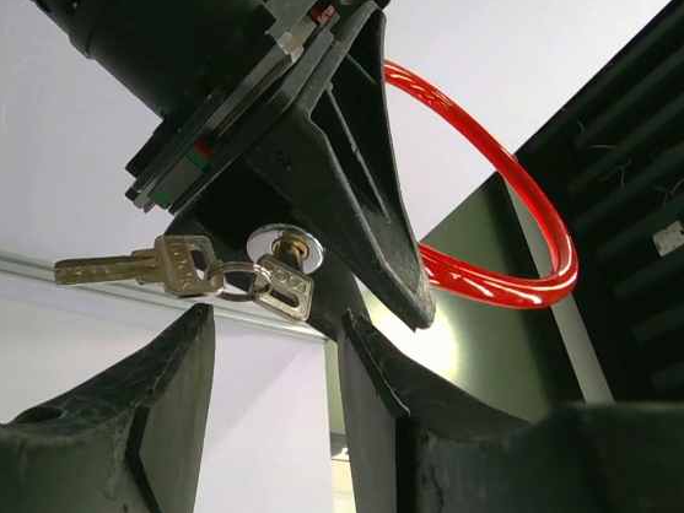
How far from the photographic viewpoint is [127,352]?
875 mm

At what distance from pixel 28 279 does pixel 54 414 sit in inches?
36.31

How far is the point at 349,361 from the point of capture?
115 millimetres

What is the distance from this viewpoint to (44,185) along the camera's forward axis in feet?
2.348

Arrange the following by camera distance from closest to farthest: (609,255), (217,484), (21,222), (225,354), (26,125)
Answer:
(26,125) < (21,222) < (217,484) < (225,354) < (609,255)

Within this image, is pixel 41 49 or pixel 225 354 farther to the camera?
pixel 225 354

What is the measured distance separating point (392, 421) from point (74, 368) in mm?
876

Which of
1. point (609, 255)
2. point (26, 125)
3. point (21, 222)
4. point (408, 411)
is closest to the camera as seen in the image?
point (408, 411)

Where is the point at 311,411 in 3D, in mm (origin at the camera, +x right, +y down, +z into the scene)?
(-61, 296, 1012)

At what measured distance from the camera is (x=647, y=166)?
1898mm

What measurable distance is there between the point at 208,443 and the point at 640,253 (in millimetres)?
1572

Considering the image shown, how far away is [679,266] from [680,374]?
12.54 inches

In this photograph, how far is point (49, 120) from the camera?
63.1 centimetres

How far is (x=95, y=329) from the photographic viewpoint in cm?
86.5

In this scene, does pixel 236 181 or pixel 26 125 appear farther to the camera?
pixel 26 125

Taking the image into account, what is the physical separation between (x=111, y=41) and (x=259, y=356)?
91.2 cm

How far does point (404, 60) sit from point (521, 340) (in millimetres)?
1414

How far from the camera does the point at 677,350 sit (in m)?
1.682

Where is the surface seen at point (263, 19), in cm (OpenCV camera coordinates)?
(-2.2, -6.6, 14.4)

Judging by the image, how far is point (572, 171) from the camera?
2.103 metres

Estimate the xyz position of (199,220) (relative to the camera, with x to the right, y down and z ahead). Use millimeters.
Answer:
(-45, -11, 161)

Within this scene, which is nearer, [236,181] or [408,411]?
[408,411]

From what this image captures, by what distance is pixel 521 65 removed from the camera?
25.34 inches
